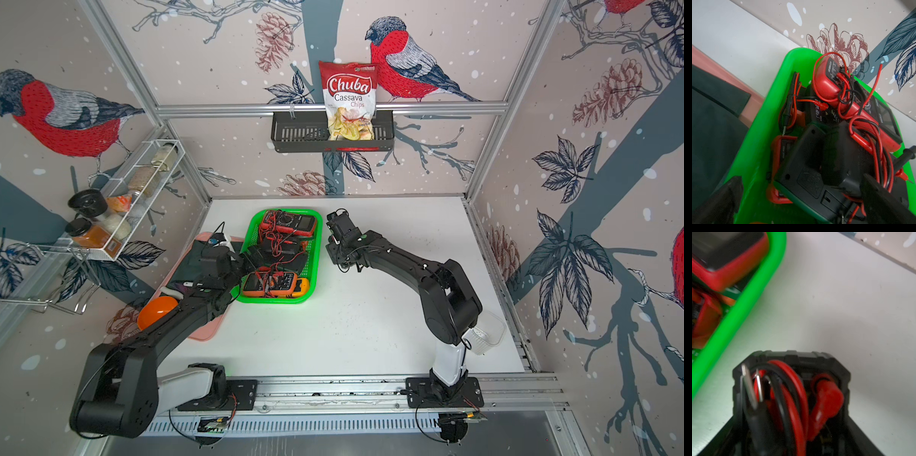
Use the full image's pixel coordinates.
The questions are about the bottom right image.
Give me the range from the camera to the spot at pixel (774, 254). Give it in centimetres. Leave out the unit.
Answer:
13.6
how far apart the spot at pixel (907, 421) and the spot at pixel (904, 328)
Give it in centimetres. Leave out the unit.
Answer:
16.2
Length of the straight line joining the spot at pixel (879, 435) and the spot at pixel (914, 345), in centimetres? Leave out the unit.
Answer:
17.5
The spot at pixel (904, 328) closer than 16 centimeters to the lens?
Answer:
no
